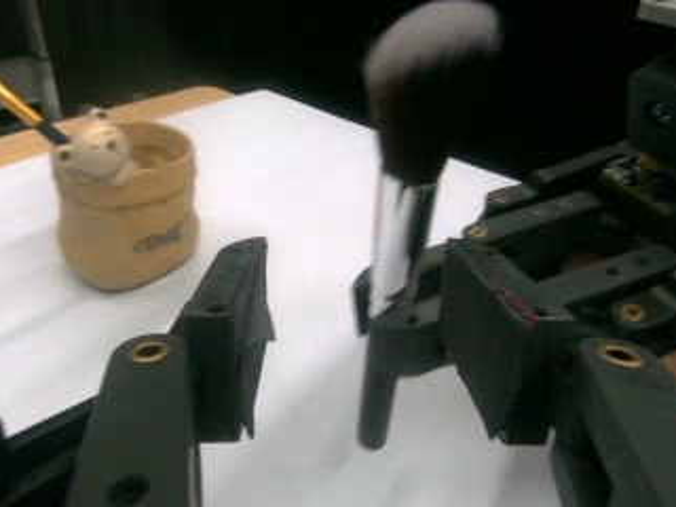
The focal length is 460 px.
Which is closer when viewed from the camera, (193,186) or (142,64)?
(193,186)

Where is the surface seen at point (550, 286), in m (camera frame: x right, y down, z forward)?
(0.060, 0.009, 0.133)

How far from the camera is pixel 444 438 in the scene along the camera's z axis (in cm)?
23.0

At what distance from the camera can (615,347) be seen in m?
0.069

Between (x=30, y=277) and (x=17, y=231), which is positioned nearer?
(x=30, y=277)

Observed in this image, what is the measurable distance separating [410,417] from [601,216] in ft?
0.442

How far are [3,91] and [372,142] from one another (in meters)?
0.356

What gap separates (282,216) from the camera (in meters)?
0.362

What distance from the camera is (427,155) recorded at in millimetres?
100

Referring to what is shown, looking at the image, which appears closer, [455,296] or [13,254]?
[455,296]

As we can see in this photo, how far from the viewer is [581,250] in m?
0.165

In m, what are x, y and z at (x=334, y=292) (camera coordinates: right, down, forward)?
(-0.002, 0.026, 0.301)

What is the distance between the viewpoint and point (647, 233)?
0.481 feet

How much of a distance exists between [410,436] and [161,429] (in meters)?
0.196

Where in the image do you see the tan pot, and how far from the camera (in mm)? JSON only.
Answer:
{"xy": [123, 208], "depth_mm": 236}

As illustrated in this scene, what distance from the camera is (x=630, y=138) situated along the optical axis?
0.492 feet

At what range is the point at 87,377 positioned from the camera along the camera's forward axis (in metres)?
0.220

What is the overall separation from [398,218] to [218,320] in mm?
54
